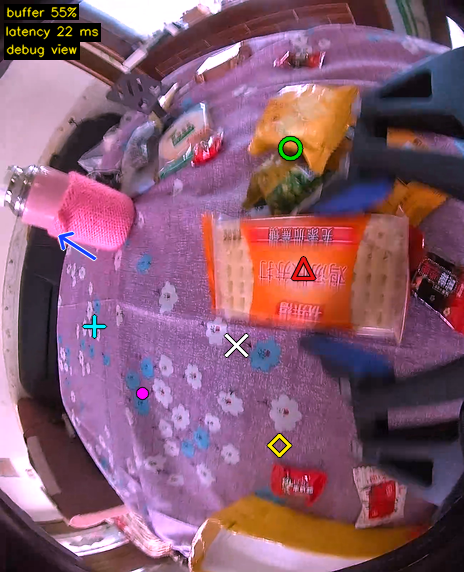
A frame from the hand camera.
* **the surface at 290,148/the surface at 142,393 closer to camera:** the surface at 290,148
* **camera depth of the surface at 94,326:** 26 centimetres
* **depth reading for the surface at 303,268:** 10 centimetres
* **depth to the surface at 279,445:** 12 centimetres
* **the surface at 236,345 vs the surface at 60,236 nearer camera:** the surface at 236,345
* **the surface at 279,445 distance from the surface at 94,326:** 29 centimetres
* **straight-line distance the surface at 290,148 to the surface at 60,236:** 24 centimetres
